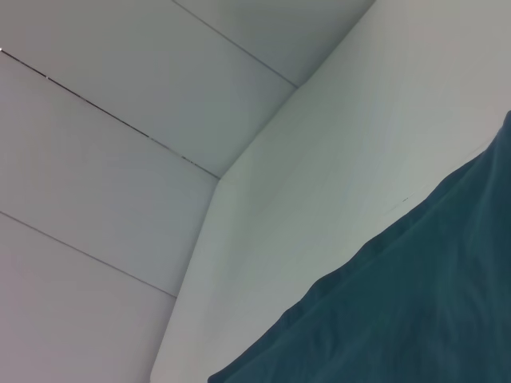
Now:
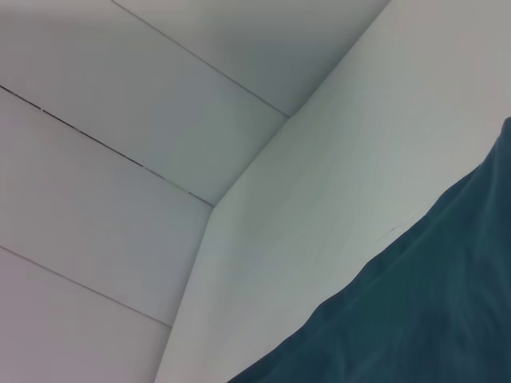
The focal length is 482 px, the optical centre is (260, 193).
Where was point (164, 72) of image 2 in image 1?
[169, 39]
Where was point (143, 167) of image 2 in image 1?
[148, 137]
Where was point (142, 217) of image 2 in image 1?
[147, 188]
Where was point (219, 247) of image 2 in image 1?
[224, 220]
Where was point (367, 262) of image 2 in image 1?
[368, 239]
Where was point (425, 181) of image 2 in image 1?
[430, 157]
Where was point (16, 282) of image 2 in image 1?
[21, 249]
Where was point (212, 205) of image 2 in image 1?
[218, 177]
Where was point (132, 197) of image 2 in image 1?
[137, 167]
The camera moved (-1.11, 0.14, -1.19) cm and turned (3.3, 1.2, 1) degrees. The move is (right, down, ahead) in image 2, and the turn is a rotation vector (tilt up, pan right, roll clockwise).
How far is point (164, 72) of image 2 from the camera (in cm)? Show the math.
In image 1: (169, 39)
Lens distortion: small
Without the rotation = (169, 39) rotated by (-3.3, -1.2, -1) degrees = (158, 70)
Disparity in x = 158 - 164 = -6 px, too small to triangulate
Depth ~ 108.4 cm
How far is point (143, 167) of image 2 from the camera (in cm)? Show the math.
In image 1: (148, 137)
Lens distortion: small
Without the rotation = (148, 137) rotated by (-3.3, -1.2, -1) degrees = (137, 167)
Disparity in x = 137 - 143 = -6 px, too small to triangulate
Depth ~ 128.4 cm
